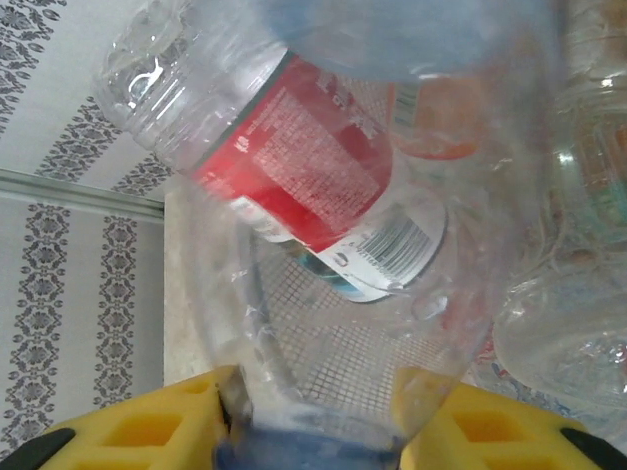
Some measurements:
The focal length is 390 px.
Input: distance from camera to point (x=455, y=422)?
Options: 2 in | 4 in | 3 in
Output: 3 in
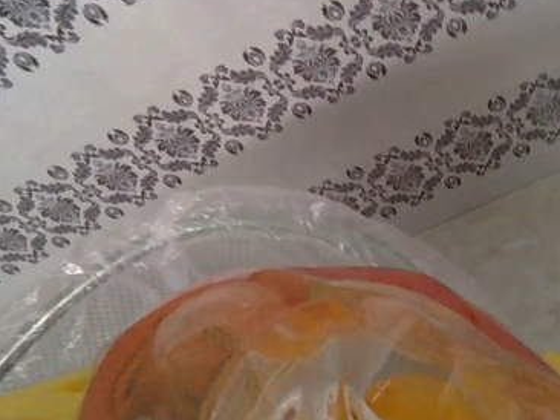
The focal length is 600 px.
Input: distance from camera to point (x=312, y=221)?
Options: 8 in | 5 in
Output: 8 in
